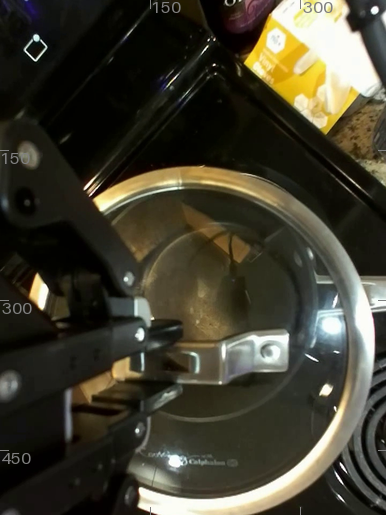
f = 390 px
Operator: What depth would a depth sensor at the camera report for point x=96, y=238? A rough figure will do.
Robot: The camera is 106 mm from point x=96, y=238.
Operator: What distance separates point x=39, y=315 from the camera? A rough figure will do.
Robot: 89 mm.
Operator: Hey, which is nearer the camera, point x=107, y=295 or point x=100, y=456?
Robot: That would be point x=100, y=456.
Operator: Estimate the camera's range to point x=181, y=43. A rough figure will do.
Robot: About 426 mm.
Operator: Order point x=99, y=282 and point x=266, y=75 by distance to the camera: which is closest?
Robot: Point x=99, y=282 is closer.
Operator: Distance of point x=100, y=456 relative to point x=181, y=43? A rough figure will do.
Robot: Roughly 426 mm in a straight line.
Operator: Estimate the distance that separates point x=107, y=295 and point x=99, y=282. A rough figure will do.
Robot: roughly 7 mm
